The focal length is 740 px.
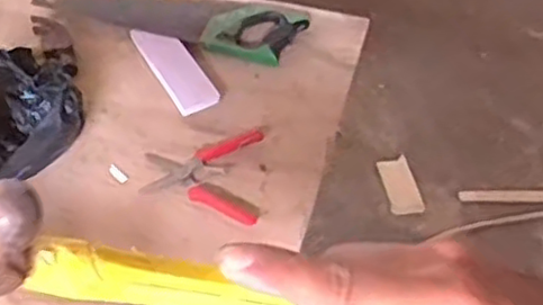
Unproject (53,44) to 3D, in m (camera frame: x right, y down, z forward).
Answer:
(-0.346, -0.173, 1.147)

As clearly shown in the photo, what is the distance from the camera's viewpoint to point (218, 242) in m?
0.971

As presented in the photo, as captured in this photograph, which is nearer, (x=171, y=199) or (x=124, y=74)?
(x=171, y=199)

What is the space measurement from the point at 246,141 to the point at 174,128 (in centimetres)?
11.1

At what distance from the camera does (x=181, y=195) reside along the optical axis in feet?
3.316

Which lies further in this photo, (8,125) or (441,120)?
(441,120)

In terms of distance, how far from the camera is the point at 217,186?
102.0cm

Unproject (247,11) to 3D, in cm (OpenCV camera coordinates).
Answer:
(-4.0, -22.7, 121.3)

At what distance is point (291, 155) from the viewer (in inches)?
41.49

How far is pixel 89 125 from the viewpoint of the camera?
1.073 m

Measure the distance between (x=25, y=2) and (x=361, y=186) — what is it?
104.2 centimetres

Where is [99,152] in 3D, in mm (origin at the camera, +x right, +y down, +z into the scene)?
(-245, 0, 1043)

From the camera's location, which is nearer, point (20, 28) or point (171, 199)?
point (171, 199)

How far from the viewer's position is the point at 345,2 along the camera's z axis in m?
2.840

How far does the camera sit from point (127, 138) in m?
1.061

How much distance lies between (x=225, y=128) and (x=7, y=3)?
46.9 centimetres

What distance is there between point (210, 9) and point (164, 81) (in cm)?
19.9

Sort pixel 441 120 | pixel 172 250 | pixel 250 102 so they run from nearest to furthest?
pixel 172 250 < pixel 250 102 < pixel 441 120

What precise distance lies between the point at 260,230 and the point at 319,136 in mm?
177

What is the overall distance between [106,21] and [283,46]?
30.2cm

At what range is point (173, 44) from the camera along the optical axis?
3.850 ft

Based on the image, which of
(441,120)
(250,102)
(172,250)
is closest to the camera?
(172,250)

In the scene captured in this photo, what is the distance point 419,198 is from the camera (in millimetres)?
2020
